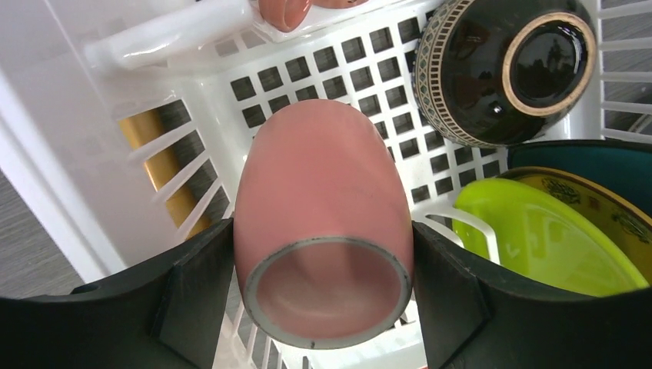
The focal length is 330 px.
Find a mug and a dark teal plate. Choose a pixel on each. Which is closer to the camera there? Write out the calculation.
Mug: at (322, 221), depth ≈ 10.5 cm
Dark teal plate: at (612, 163), depth ≈ 17.6 cm
Compare the depths: 10.5 < 17.6
Answer: mug
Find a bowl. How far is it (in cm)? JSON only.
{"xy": [508, 50], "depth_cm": 17.4}
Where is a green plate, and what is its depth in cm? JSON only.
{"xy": [555, 249], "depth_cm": 18.8}
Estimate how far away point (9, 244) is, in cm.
26.1
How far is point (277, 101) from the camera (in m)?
0.23
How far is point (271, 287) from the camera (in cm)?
11.7
